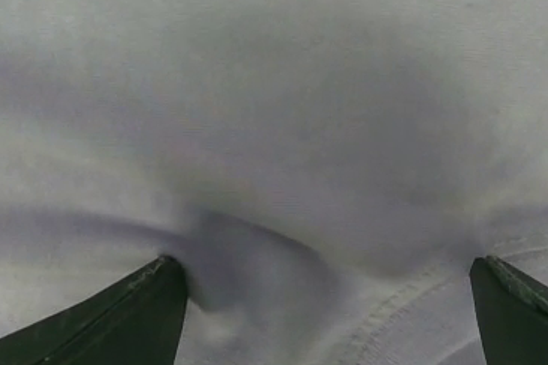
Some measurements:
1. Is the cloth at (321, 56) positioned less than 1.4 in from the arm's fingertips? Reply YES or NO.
NO.
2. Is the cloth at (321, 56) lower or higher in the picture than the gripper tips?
Higher.
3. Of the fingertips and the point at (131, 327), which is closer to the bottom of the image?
The point at (131, 327).
